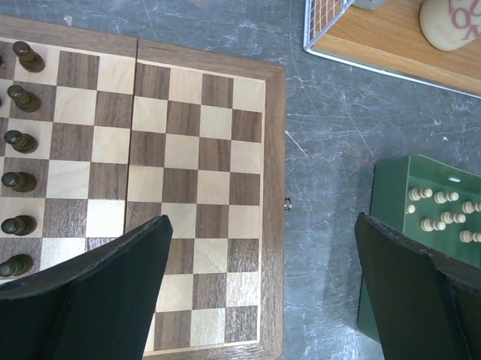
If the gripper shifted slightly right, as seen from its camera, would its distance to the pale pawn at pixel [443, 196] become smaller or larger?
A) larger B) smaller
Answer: B
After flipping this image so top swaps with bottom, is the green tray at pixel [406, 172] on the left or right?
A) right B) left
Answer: A
